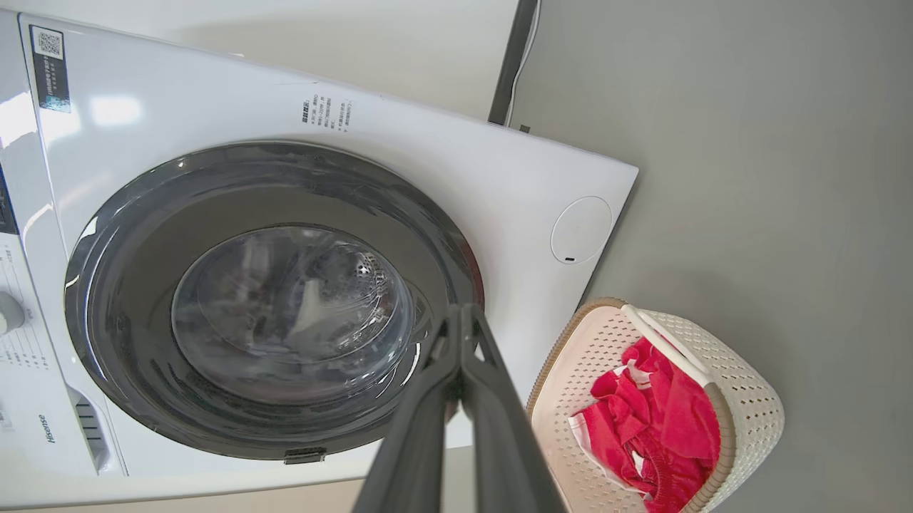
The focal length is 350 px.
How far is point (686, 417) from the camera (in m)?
0.379
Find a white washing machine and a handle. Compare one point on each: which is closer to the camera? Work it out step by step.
White washing machine: at (258, 212), depth ≈ 34.7 cm
Handle: at (682, 358), depth ≈ 31.2 cm
Comparison: 31.2 < 34.7
Answer: handle
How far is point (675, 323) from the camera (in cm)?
36.3
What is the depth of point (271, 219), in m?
0.354
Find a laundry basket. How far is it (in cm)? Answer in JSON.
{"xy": [610, 325], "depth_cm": 46.4}
